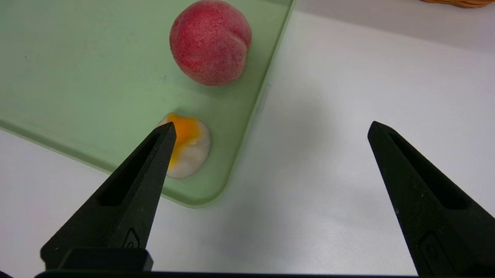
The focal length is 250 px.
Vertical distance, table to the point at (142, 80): 0 millimetres
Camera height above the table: 246 millimetres
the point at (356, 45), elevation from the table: 0 millimetres
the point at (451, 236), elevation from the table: 175 millimetres
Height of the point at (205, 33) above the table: 73 millimetres
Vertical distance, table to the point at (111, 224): 181 millimetres
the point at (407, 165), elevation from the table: 156 millimetres
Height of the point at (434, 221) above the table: 168 millimetres
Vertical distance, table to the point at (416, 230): 159 millimetres
